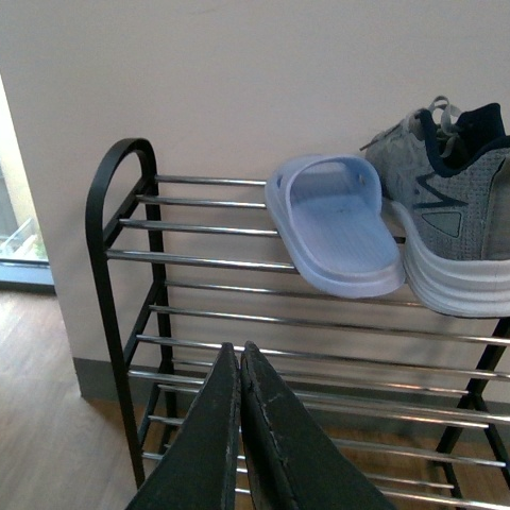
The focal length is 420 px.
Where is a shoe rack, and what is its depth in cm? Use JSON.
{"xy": [120, 256], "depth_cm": 38.2}
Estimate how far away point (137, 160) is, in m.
0.56
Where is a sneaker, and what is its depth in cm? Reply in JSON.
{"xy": [459, 214], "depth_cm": 26.2}
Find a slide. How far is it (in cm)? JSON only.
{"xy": [333, 222], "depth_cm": 38.4}
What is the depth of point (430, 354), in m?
0.66
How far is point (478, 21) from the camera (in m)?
0.42
